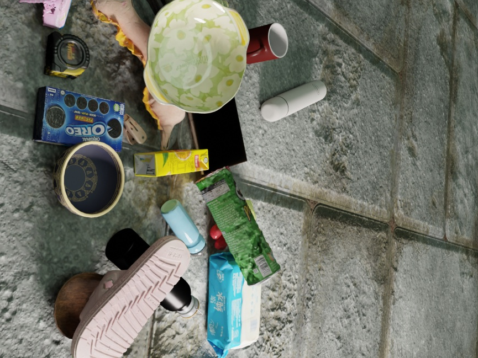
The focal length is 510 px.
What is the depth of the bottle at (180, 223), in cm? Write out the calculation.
Opposite edges: (166, 201), (199, 252)
Physical size across the line of sight ≈ 11.3 cm
Size in pixels = √((199 - 166)² + (252 - 201)²) = 61 px
Distance from the camera = focal length · physical size / size in pixels = 510 · 11.3 / 61 = 94.5 cm
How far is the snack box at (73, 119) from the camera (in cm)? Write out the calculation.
Opposite edges: (35, 113), (123, 124)
Physical size across the line of sight ≈ 13.8 cm
Size in pixels = √((123 - 35)² + (124 - 113)²) = 89 px
Distance from the camera = focal length · physical size / size in pixels = 510 · 13.8 / 89 = 79.1 cm
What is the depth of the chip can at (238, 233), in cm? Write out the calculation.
Opposite edges: (211, 172), (265, 280)
Physical size across the line of sight ≈ 22.6 cm
Size in pixels = √((265 - 211)² + (280 - 172)²) = 121 px
Distance from the camera = focal length · physical size / size in pixels = 510 · 22.6 / 121 = 95.3 cm
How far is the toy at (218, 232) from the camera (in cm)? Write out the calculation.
Opposite edges: (212, 238), (251, 200)
Physical size across the line of sight ≈ 11.2 cm
Size in pixels = √((251 - 212)² + (238 - 200)²) = 54 px
Distance from the camera = focal length · physical size / size in pixels = 510 · 11.2 / 54 = 105.8 cm
